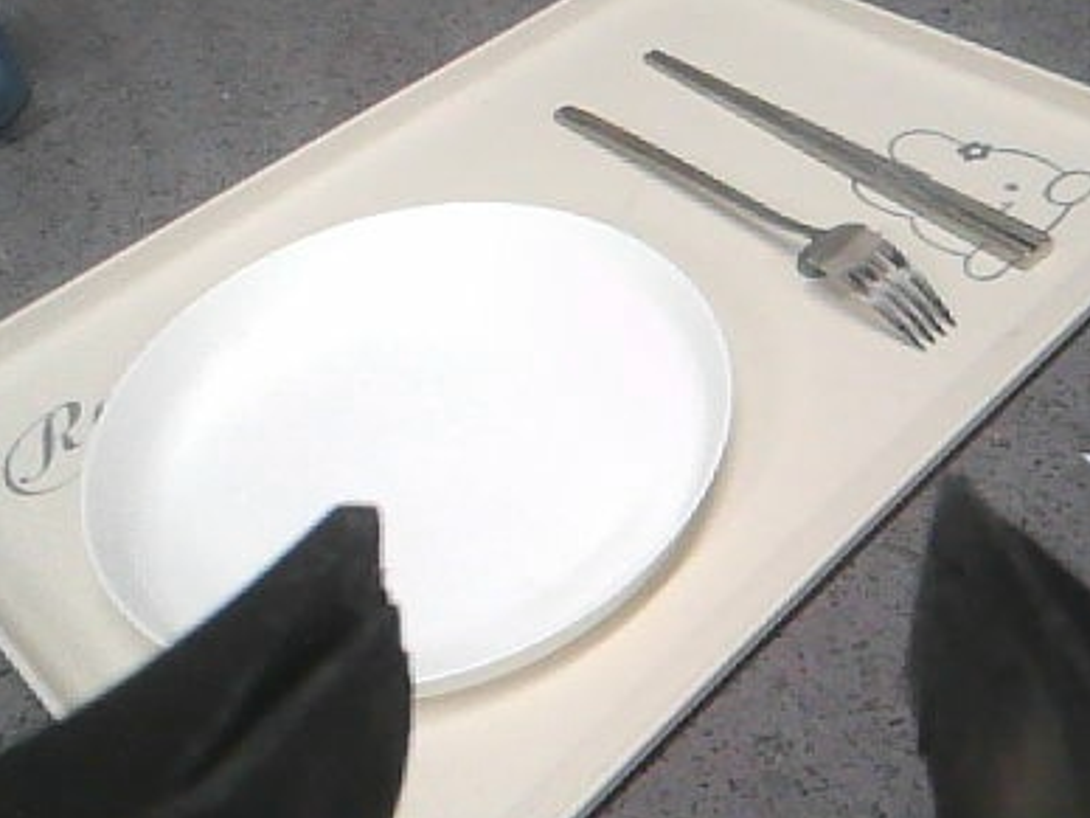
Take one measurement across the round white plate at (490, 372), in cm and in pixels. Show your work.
Actual size ≈ 18.1 cm
Opposite edges: (121, 380), (703, 493)
Size in the image = √((703 - 121)² + (493 - 380)²) = 593 px
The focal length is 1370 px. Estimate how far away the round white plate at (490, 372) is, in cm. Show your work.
Depth = focal length × actual size / size in the image = 1370 × 18.1 / 593 = 41.8 cm
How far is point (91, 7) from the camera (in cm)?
64.6
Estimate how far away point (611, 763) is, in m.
0.320
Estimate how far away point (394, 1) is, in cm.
62.0
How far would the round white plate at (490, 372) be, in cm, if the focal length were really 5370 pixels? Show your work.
Depth = focal length × actual size / size in the image = 5370 × 18.1 / 593 = 163.9 cm
